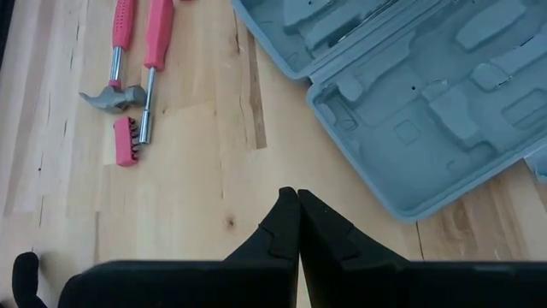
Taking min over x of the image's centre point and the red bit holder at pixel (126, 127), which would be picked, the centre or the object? The object.
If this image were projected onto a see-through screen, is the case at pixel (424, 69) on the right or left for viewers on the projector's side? Right.
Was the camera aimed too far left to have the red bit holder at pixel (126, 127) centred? No.
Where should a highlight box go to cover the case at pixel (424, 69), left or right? Right.
